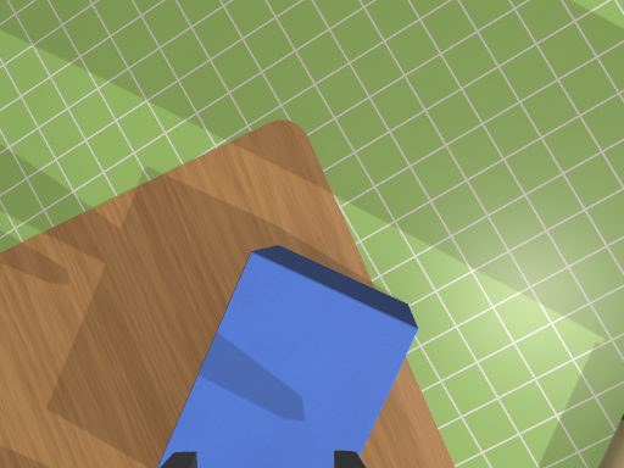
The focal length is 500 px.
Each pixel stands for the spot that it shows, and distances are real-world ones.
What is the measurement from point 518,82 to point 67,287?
19.1 cm

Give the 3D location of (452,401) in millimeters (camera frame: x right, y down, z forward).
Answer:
(52, 62, 186)

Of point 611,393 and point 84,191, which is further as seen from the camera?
point 84,191

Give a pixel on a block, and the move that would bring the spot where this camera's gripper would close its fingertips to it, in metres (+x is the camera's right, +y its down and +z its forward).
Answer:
(293, 367), offset (0.007, -0.021, 0.014)

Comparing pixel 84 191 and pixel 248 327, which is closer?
pixel 248 327

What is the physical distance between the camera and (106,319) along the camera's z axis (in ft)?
0.660

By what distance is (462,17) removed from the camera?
0.598 feet

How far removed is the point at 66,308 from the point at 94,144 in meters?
0.067

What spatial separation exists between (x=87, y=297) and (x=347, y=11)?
151 millimetres

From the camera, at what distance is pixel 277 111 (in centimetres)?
19.1

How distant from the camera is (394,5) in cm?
18.5

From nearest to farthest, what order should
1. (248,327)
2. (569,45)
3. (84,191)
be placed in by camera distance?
(248,327) → (569,45) → (84,191)

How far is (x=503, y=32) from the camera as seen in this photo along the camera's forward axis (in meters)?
0.181

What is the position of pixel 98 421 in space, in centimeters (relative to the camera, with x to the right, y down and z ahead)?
(-8.6, 7.6, 20.3)

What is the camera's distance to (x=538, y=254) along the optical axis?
7.12 inches

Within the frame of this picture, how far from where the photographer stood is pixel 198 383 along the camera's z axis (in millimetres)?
151

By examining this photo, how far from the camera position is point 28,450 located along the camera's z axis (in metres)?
0.207

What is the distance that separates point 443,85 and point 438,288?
0.074 m
